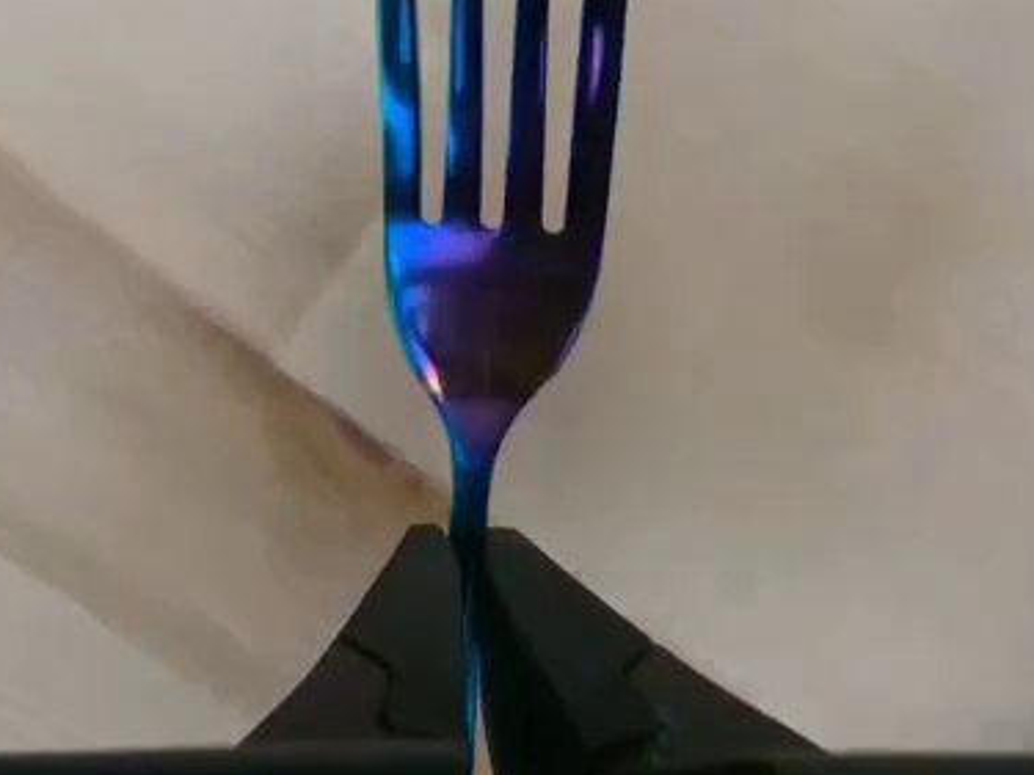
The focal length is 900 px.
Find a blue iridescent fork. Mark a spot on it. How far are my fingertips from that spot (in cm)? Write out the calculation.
Where the fingertips would meet: pixel (486, 563), depth ~ 10.9 cm
Blue iridescent fork: pixel (489, 282), depth ~ 9.9 cm
Forward = object depth - fingertip depth = 9.9 - 10.9 = -1.0 cm
Right of the fingertips ~ -0.1 cm
Down from the fingertips ~ -3.3 cm
Total distance = sqrt(forward**2 + right**2 + down**2) = sqrt((-1.0)**2 + (-0.1)**2 + (-3.3)**2) = 3.4 cm
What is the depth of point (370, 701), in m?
0.065
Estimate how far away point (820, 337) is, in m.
0.117
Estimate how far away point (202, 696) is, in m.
0.134
